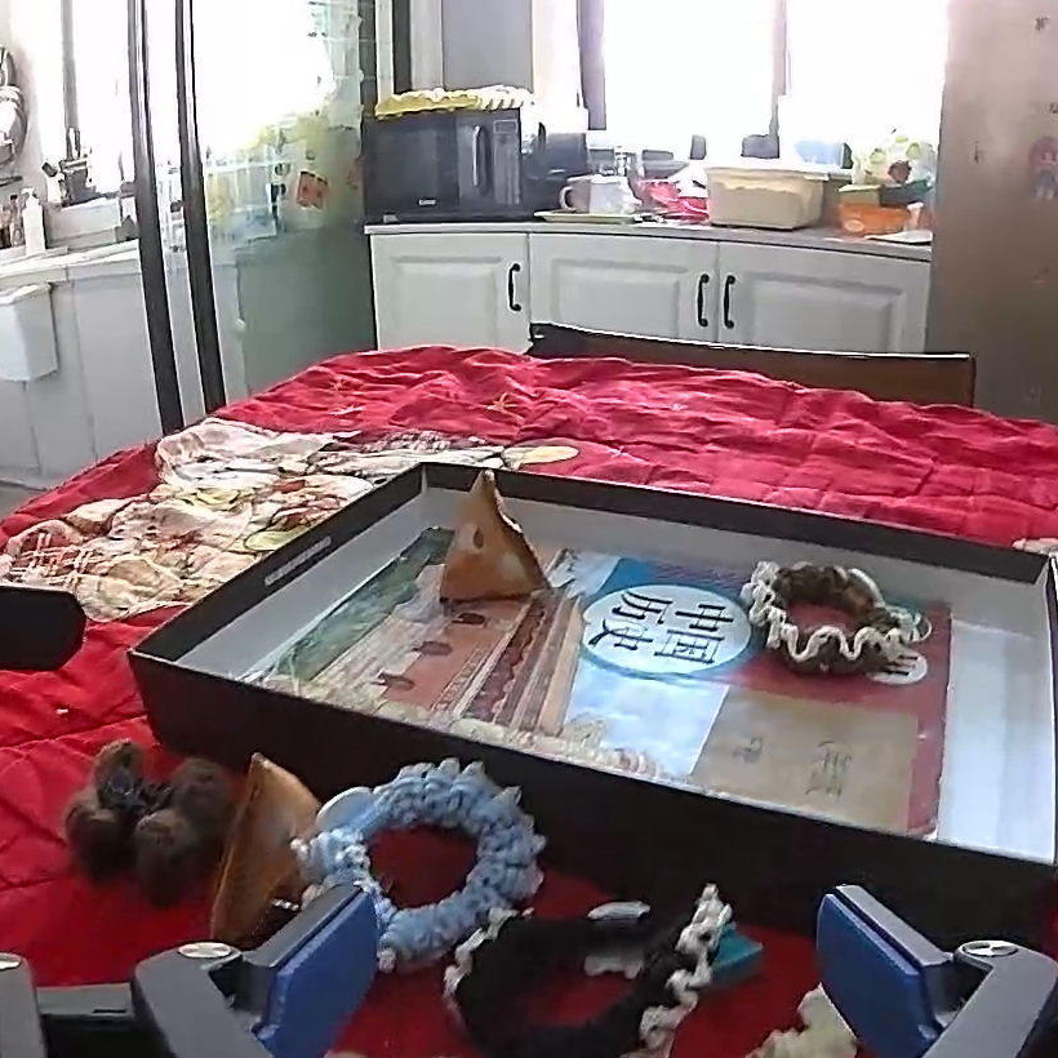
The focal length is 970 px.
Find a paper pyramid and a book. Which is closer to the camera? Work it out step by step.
Paper pyramid: at (488, 560), depth ~ 41.3 cm
Book: at (607, 683), depth ~ 37.0 cm
Comparison: 37.0 < 41.3
Closer to the camera: book
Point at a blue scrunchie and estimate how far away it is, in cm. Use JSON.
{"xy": [434, 841], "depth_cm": 28.9}
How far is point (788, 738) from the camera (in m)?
0.337
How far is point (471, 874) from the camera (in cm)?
26.4
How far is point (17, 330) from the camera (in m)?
2.472
